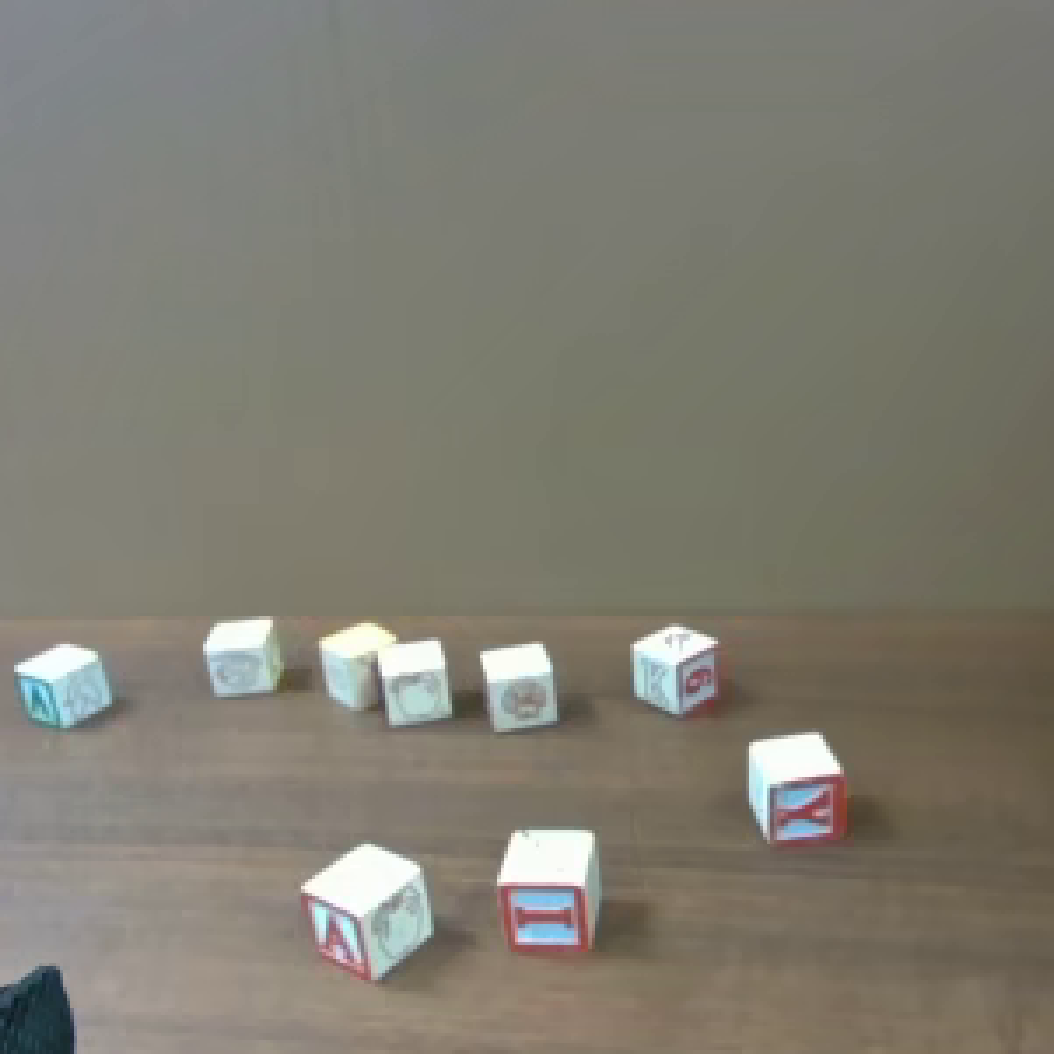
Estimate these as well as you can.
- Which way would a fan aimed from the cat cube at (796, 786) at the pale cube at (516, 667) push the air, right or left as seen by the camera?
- Left
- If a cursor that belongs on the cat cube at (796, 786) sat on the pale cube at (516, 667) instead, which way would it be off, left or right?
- Left
